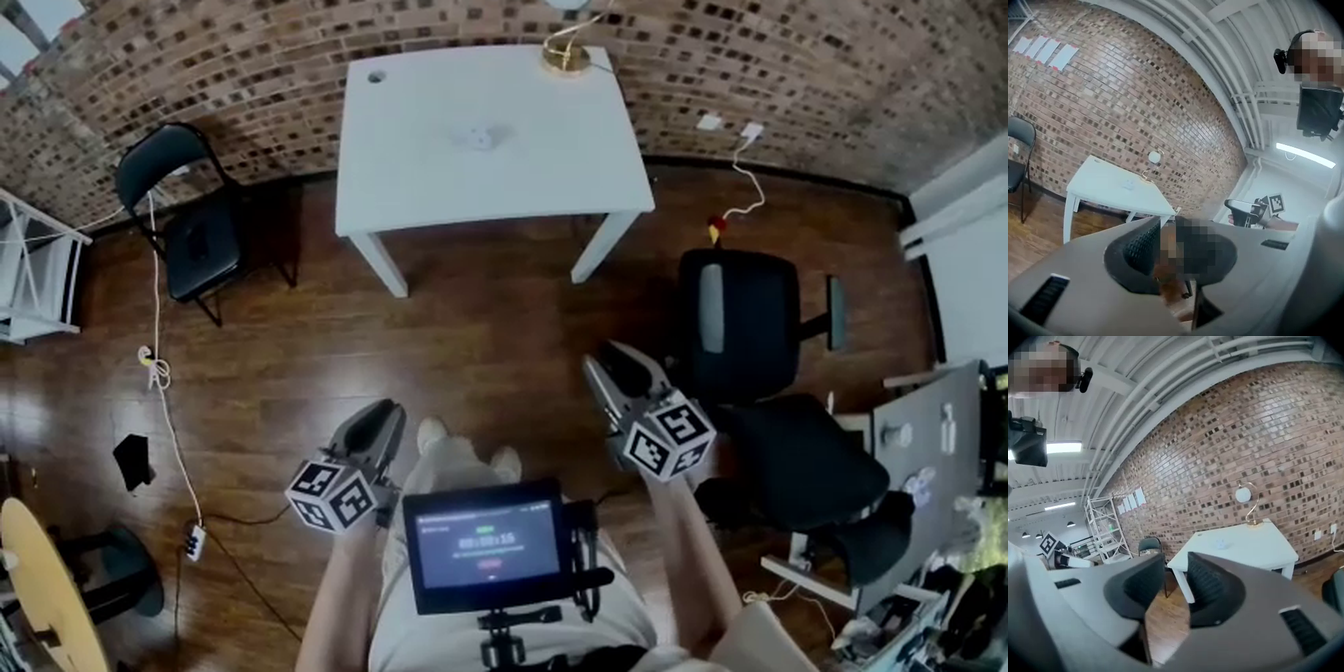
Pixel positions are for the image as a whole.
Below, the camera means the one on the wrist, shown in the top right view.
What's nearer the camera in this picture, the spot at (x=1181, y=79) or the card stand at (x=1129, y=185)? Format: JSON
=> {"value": "card stand at (x=1129, y=185)"}
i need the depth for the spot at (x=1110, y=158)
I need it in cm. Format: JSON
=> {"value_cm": 95.3}
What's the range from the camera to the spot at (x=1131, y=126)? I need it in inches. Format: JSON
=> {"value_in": 37.6}
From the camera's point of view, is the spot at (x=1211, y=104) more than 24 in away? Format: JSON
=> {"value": true}
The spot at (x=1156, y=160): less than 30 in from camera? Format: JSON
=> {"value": false}
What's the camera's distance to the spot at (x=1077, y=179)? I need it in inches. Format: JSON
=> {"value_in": 16.5}
